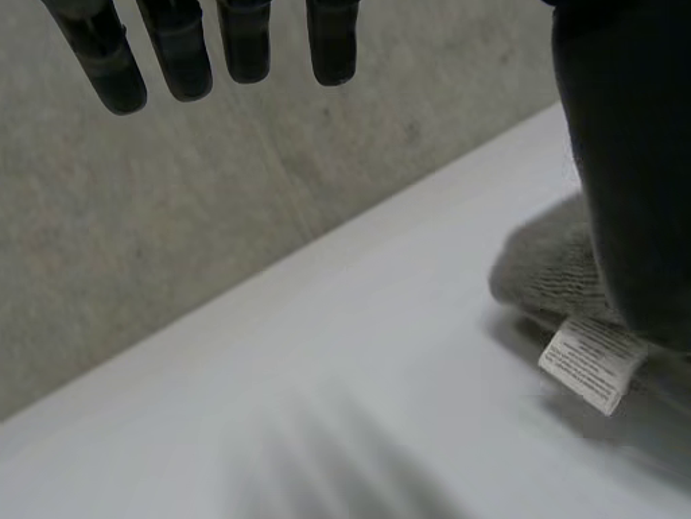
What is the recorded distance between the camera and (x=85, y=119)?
2.024 ft

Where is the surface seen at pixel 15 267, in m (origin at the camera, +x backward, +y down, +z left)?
(-0.614, 0.009, 0.385)

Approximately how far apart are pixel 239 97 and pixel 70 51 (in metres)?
0.198

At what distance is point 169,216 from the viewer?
2.200ft

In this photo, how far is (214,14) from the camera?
0.650 metres

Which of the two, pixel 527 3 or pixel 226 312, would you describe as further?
pixel 527 3

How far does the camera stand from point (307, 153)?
727 millimetres

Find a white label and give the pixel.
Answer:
(589,363)

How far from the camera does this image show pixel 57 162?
61.3 centimetres

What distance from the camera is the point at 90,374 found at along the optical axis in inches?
25.52

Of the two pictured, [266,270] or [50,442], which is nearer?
[50,442]

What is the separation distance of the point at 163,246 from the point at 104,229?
0.072 metres

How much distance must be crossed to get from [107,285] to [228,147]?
23.0 centimetres

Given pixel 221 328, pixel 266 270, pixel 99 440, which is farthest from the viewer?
pixel 266 270

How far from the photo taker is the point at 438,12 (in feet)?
2.523

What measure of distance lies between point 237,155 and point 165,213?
0.119 meters

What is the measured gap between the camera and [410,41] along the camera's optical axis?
29.90 inches

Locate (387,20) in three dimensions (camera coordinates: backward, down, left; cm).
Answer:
(-74.1, -33.9, -5.9)
